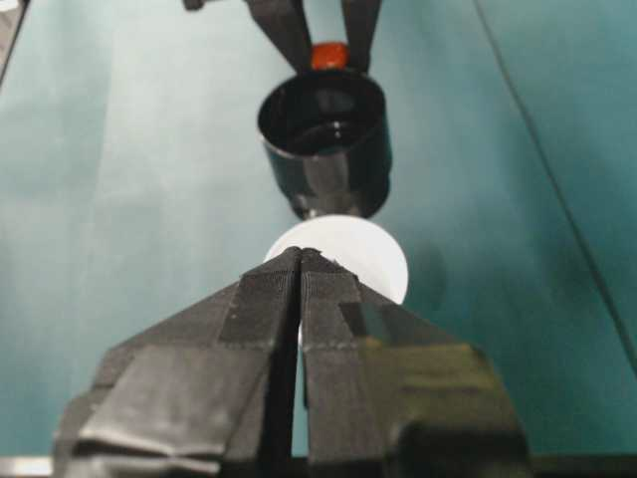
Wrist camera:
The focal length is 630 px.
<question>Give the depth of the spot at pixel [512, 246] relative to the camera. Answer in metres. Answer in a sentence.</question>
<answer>The z-distance from the camera to the spot at pixel [512, 246] is 0.400 m.</answer>
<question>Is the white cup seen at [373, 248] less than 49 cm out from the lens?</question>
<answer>Yes</answer>
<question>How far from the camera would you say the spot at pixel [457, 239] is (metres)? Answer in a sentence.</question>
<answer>In this image, the depth of the spot at pixel [457, 239] is roughly 0.410 m.</answer>
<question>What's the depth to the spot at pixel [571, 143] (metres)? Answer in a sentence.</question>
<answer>The spot at pixel [571, 143] is at a depth of 0.443 m.</answer>
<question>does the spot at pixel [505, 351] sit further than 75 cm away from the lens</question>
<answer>No</answer>
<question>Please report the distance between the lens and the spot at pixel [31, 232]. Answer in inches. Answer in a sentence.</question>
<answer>Looking through the camera, the spot at pixel [31, 232] is about 19.0 in away.</answer>
